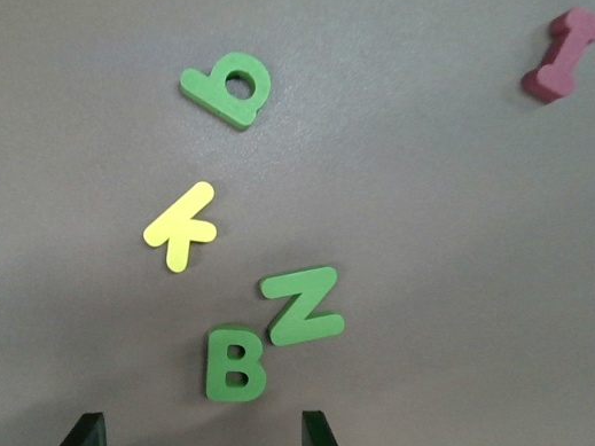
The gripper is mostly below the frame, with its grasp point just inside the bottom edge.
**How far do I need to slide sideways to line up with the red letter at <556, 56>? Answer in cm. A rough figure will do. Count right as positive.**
+14

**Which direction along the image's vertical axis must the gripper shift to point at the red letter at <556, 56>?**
up

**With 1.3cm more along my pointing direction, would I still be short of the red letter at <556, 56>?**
Yes

